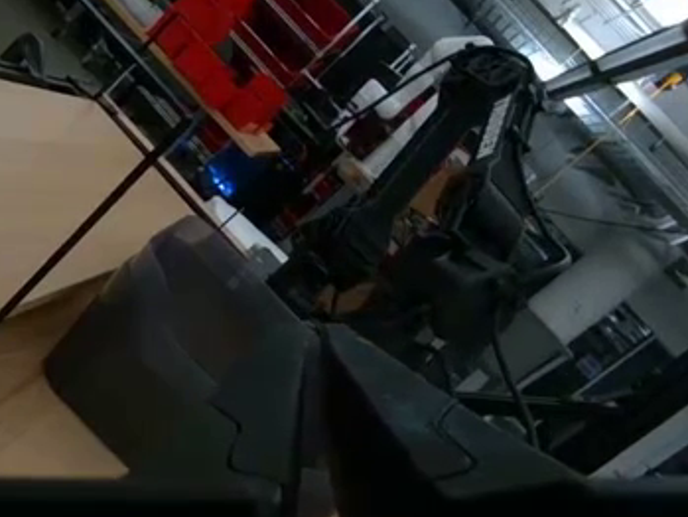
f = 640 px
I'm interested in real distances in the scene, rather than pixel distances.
direct distance the spot at <399, 312>–the spot at <73, 24>: 3479 mm.
the spot at <38, 237> depth (from camera): 391 mm.
farther from viewpoint the spot at <73, 24> vs the spot at <399, 312>: The spot at <73, 24>.
deeper of the spot at <42, 407> and the spot at <314, 243>: The spot at <314, 243>.
the spot at <77, 472> camera range: 347 mm.
direct distance the spot at <42, 407>–the spot at <38, 237>: 109 mm.
the spot at <77, 472> distance from the spot at <330, 89>: 3215 mm.
